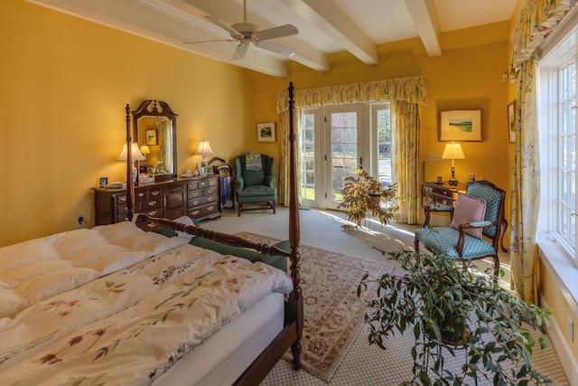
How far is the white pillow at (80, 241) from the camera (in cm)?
221.5
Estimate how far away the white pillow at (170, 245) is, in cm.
224.6
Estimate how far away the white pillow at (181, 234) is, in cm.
272.3
